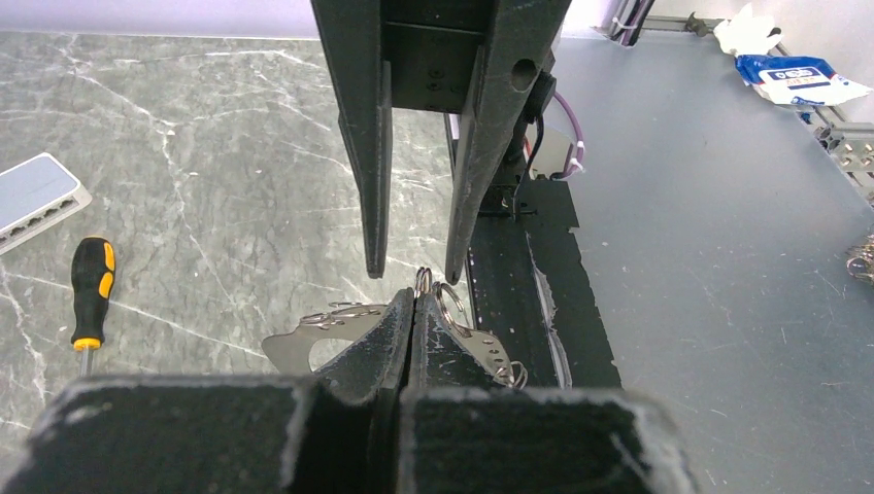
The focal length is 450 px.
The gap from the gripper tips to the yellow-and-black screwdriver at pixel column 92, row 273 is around 358 mm.
